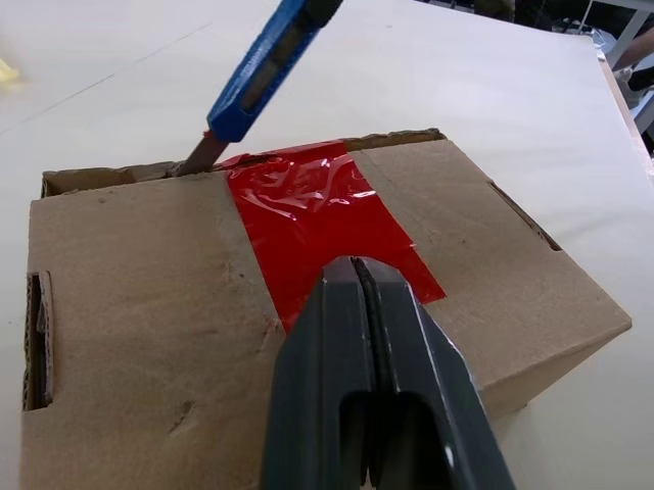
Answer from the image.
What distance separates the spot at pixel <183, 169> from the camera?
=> Roughly 13.5 centimeters.
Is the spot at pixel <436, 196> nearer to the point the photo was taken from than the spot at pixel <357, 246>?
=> Nope.
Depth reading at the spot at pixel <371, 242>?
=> Roughly 12.4 centimeters.
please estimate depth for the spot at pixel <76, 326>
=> Roughly 9.5 centimeters.
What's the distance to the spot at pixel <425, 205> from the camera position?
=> Roughly 14.0 centimeters.
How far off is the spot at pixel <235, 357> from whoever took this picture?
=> Roughly 9.3 centimeters.
